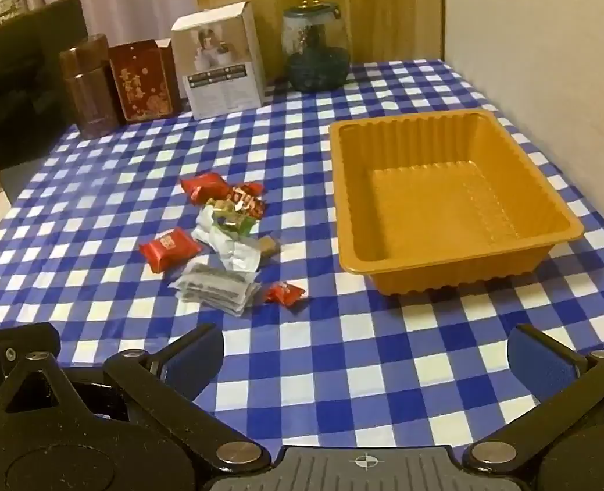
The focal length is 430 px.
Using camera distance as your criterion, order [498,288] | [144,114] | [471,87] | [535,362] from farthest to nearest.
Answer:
[144,114] > [471,87] > [498,288] > [535,362]

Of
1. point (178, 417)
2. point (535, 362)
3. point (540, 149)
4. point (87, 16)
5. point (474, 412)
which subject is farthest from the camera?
point (87, 16)

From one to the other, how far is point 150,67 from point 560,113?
69.6 cm

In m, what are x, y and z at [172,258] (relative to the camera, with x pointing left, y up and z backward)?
(0.144, -0.015, -0.471)

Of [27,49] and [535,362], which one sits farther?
[27,49]

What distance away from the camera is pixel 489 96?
0.674 metres

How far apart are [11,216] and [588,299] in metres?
0.818

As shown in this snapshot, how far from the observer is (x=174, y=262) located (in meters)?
0.475

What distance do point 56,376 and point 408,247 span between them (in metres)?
0.397

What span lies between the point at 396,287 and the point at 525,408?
0.153 metres

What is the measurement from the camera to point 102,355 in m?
0.390

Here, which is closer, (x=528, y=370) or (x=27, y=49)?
(x=528, y=370)

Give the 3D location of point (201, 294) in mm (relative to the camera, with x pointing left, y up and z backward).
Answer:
(98, -48, -415)

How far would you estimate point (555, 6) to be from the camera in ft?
1.357

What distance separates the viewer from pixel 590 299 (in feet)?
1.109

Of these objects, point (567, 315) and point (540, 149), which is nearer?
point (567, 315)

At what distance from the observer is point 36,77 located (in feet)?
2.924

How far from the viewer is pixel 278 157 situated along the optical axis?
2.044ft

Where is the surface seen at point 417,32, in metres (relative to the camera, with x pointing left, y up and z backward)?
(-0.234, 0.452, -0.821)

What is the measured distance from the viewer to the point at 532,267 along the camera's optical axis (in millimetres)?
362

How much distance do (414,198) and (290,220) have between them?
0.146 meters

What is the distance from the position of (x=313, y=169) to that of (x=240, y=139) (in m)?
0.172

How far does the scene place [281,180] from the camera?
0.574 m
